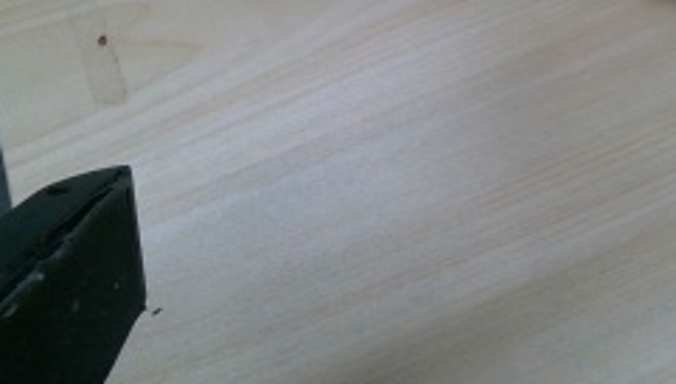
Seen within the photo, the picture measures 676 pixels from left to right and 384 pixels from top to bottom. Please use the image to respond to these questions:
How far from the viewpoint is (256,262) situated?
160 millimetres

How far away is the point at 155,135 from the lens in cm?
17.5

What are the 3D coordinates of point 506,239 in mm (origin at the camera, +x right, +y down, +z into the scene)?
(44, 12, 156)

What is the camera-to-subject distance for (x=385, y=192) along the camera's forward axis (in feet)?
0.535

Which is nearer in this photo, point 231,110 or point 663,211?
point 663,211

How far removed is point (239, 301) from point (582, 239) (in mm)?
89

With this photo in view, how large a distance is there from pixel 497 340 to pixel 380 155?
0.057 metres

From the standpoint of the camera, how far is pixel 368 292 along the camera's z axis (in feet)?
0.508

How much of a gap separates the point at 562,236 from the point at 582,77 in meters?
0.049

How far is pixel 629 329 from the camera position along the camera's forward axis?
0.146m

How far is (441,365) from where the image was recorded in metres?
0.147

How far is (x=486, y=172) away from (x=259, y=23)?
0.082 m

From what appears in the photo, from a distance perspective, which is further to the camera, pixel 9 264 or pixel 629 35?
pixel 629 35

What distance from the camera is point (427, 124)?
0.169 m

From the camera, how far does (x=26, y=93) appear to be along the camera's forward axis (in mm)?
183

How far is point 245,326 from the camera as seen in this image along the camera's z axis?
0.508 ft

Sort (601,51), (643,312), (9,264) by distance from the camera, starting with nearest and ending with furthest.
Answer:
(9,264) < (643,312) < (601,51)

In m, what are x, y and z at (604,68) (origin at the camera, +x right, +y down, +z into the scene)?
(0.077, -0.036, 0.169)

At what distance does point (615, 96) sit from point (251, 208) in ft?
0.349

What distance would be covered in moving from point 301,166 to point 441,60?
0.052 meters

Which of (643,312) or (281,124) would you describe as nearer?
(643,312)

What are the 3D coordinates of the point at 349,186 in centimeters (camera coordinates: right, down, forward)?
(0.3, -0.2, 16.5)

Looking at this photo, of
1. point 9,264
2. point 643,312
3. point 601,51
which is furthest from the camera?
point 601,51
